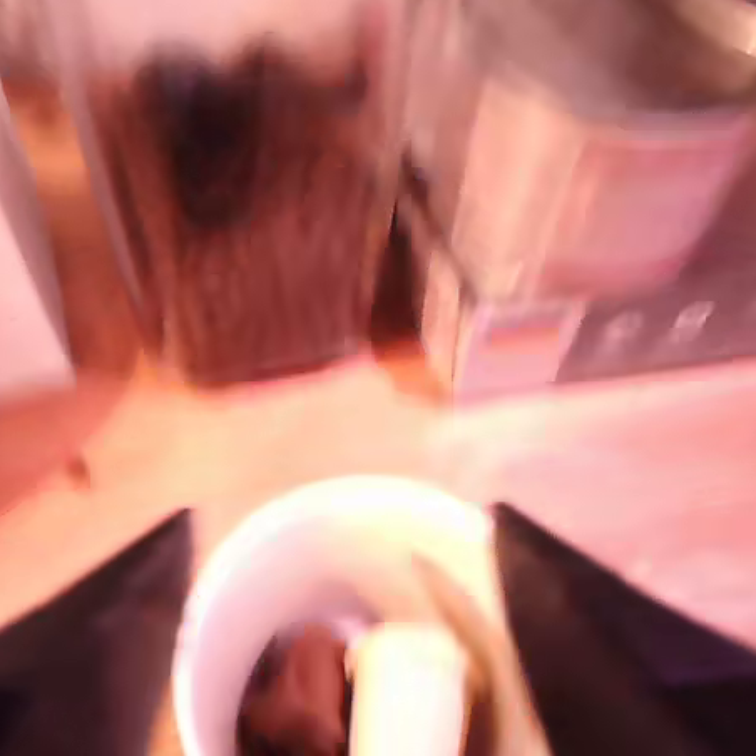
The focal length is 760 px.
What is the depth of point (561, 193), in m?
0.216
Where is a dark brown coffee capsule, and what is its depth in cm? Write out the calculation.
Location: (296, 699)
Opposite edges: (246, 690), (345, 690)
Apparent size = 345 − 246 = 99 px
Real size ≈ 2.5 cm
Distance = focal length × real size / apparent size = 760 × 2.5 / 99 = 19.2 cm
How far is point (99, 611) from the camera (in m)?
0.095
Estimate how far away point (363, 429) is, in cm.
27.9
